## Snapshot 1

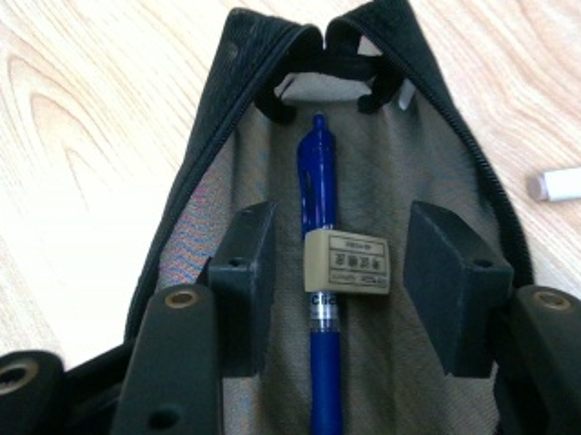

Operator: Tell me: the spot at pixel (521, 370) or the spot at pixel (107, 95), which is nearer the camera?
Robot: the spot at pixel (521, 370)
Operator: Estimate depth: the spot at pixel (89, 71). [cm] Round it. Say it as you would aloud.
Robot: twenty centimetres
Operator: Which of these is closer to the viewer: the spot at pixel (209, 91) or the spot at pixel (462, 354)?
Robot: the spot at pixel (462, 354)
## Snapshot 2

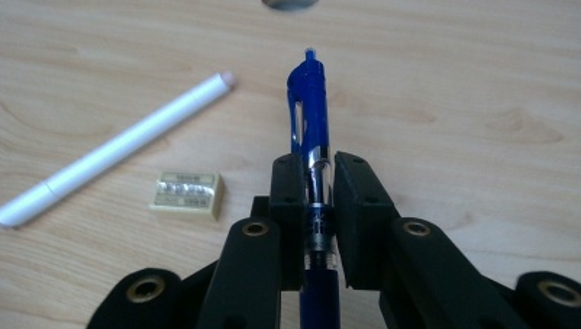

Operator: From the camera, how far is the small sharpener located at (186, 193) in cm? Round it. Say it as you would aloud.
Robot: fifteen centimetres
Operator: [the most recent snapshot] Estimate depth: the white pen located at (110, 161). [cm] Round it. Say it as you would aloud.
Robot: seventeen centimetres
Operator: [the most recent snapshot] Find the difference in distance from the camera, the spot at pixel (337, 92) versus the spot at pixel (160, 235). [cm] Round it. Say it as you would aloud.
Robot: five centimetres
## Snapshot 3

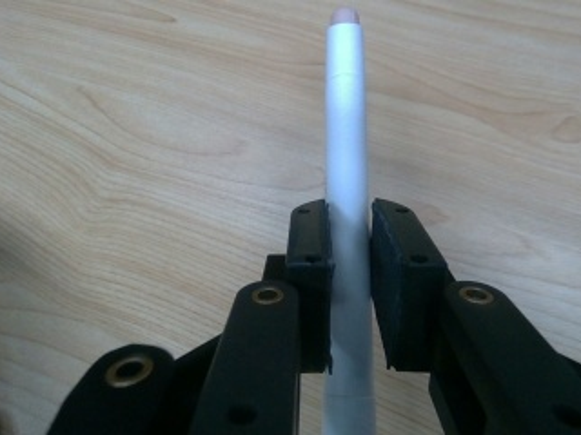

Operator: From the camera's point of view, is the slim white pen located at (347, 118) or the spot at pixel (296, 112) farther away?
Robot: the spot at pixel (296, 112)
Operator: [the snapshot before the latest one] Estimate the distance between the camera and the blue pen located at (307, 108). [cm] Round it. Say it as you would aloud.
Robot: twelve centimetres
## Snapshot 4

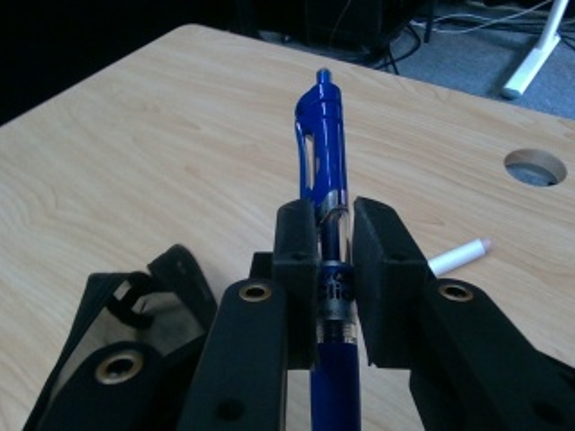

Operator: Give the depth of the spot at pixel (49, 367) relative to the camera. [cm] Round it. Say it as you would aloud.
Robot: twenty-seven centimetres
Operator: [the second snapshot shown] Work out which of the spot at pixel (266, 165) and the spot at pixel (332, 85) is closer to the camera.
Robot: the spot at pixel (266, 165)
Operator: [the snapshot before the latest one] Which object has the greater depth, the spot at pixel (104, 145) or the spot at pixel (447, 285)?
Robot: the spot at pixel (104, 145)
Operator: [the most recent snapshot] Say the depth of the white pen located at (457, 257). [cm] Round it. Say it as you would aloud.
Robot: twenty-eight centimetres
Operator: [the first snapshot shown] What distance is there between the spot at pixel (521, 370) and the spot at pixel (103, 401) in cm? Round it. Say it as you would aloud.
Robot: seven centimetres
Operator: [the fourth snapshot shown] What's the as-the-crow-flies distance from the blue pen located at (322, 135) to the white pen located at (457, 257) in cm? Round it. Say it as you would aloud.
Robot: twenty centimetres
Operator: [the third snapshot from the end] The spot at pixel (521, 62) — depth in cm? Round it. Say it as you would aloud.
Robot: twenty-one centimetres
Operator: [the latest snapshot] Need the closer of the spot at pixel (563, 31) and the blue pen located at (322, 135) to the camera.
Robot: the blue pen located at (322, 135)
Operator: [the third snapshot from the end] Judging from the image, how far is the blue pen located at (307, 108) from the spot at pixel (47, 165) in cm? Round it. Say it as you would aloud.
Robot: sixteen centimetres
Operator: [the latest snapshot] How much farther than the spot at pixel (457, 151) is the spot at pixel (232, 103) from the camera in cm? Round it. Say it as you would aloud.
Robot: ten centimetres
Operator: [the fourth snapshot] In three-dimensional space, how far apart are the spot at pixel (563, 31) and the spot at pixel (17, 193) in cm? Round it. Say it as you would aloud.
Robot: two hundred six centimetres
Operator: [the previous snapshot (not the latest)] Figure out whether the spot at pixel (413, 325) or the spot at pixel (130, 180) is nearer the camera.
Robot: the spot at pixel (413, 325)
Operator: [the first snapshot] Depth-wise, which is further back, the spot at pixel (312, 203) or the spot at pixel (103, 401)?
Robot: the spot at pixel (312, 203)
